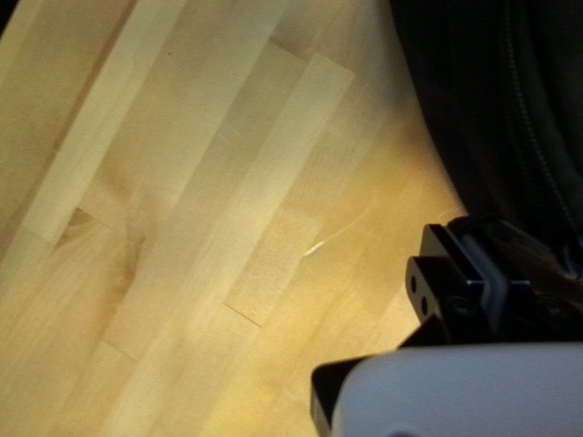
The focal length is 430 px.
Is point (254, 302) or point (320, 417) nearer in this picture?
point (320, 417)

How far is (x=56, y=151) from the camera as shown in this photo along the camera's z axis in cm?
26.9

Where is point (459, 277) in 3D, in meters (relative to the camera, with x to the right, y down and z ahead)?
(0.049, 0.017, 0.125)

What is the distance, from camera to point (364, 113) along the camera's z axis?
0.250m

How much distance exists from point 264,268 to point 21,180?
0.557 feet

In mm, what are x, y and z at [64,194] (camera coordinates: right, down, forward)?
(-146, -16, 269)

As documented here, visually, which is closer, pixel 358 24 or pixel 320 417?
pixel 320 417

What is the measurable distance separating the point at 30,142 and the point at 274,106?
0.526 feet

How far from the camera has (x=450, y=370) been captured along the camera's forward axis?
0.077 m

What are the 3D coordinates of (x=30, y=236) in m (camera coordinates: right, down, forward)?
(-0.170, 0.012, 0.272)

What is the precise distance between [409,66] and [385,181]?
6.4 cm

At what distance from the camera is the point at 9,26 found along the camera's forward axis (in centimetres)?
27.1

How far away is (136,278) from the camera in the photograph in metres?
0.265

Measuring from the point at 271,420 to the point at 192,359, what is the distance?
61 mm

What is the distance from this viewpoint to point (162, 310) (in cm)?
26.3

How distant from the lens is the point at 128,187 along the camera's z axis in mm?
264

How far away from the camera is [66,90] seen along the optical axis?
0.879 feet

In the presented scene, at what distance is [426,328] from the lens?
0.115 metres

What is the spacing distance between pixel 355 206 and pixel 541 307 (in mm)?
141

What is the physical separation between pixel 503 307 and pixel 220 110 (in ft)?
0.635

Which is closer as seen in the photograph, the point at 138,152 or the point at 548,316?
the point at 548,316
